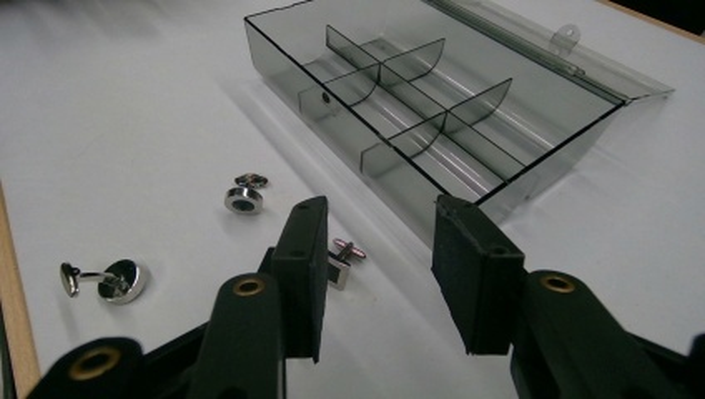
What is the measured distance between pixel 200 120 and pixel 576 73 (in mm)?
221

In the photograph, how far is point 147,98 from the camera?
0.24 m

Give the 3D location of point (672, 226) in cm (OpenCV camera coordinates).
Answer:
(17.1, 1.5, 19.1)

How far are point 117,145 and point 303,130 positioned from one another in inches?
4.27

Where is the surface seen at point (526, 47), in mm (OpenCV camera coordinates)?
(105, -92, 217)

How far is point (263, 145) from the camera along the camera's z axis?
0.705ft

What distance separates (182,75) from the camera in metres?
0.26

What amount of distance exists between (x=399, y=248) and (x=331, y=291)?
3.9 cm

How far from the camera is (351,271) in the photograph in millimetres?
166

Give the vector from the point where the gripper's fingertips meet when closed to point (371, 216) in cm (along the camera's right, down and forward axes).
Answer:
(0.1, 0.3, 7.4)

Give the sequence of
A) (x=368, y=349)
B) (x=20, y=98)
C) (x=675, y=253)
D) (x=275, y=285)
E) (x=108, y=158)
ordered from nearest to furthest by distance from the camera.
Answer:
1. (x=275, y=285)
2. (x=368, y=349)
3. (x=675, y=253)
4. (x=108, y=158)
5. (x=20, y=98)

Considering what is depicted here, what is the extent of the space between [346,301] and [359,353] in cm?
2.2

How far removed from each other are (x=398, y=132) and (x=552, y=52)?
177mm

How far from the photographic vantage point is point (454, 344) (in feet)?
0.48

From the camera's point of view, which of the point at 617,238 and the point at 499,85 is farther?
the point at 499,85

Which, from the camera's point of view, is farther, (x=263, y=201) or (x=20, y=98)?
(x=20, y=98)

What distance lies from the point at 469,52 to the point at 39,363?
288mm

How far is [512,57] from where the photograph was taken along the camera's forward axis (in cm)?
22.6

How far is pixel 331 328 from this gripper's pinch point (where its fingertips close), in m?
0.06

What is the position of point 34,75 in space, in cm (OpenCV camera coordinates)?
(-21.8, -8.5, 24.7)

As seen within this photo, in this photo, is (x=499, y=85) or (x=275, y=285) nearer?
(x=275, y=285)

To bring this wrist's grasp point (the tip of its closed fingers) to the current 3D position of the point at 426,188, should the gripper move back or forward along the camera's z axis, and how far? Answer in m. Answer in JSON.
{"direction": "forward", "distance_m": 0.035}

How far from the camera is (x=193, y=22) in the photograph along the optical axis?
0.30 metres

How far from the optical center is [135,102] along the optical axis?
23.5 cm

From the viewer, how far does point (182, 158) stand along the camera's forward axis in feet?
0.68

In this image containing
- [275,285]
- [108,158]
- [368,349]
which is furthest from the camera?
[108,158]

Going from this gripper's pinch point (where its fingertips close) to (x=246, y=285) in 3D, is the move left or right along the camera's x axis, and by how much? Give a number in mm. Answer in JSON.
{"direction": "left", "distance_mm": 29}
